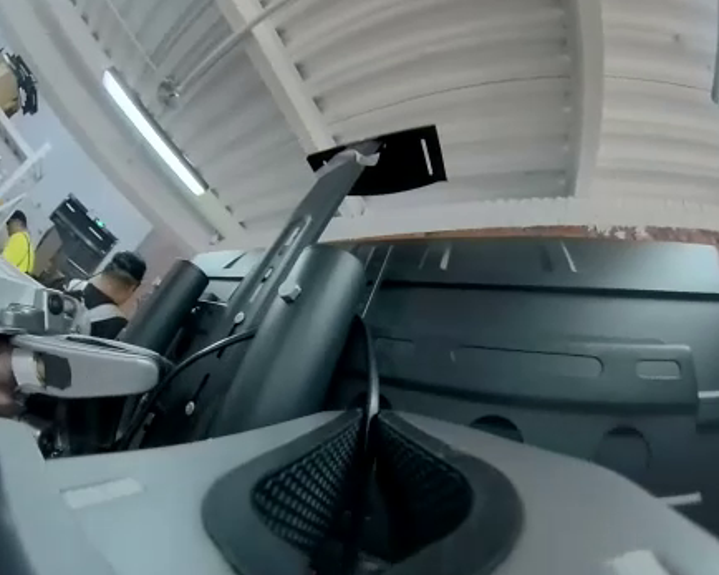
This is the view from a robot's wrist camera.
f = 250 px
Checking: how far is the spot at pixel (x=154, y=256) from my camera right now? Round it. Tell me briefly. The spot at pixel (x=154, y=256) sits about 2.8 meters away.
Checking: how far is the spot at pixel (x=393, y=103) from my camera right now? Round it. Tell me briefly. The spot at pixel (x=393, y=103) sits about 1.2 meters away.
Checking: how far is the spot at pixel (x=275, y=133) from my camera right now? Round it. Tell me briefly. The spot at pixel (x=275, y=133) sits about 1.5 meters away.
